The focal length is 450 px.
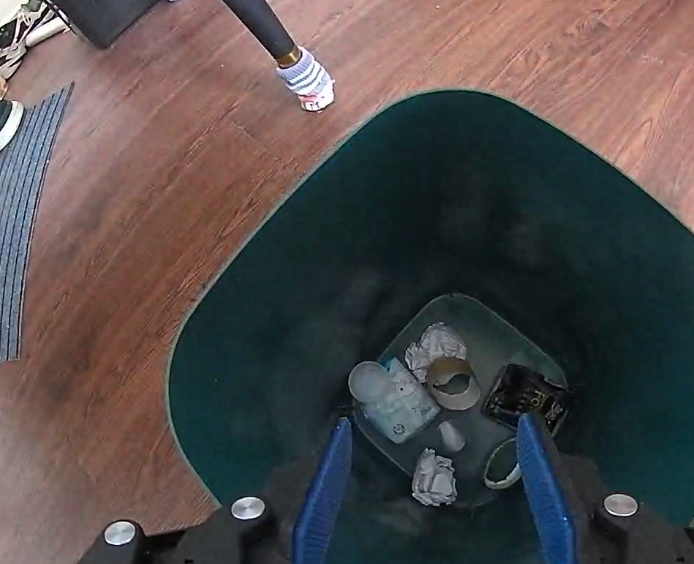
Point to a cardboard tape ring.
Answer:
(453, 383)

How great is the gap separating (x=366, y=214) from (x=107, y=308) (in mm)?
470

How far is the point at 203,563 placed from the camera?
0.203ft

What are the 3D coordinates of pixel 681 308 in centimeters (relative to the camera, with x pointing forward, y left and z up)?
(18.0, -16.7, -1.2)

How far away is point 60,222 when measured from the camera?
2.105 ft

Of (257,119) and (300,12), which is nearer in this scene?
(257,119)

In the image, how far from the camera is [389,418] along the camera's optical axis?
41.0 cm

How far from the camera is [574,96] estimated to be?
496 mm

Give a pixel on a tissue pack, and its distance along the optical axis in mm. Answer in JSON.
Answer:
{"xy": [396, 400], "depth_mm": 414}

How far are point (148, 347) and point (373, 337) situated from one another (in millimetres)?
302

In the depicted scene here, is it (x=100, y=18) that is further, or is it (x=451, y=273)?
(x=100, y=18)

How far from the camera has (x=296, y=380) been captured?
31.3cm

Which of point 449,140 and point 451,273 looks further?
point 451,273

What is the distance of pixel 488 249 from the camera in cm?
33.4

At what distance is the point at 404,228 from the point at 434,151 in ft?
0.244

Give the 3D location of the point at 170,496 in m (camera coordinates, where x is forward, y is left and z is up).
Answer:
(0.469, 0.224, -0.249)

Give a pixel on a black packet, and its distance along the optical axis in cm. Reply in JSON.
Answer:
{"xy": [524, 393], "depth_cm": 38.8}

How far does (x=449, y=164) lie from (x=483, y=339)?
0.763ft

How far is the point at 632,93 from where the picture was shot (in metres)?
0.480

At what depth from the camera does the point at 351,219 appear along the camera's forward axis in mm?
245

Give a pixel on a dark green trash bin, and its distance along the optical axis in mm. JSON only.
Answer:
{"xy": [289, 279], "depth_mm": 238}
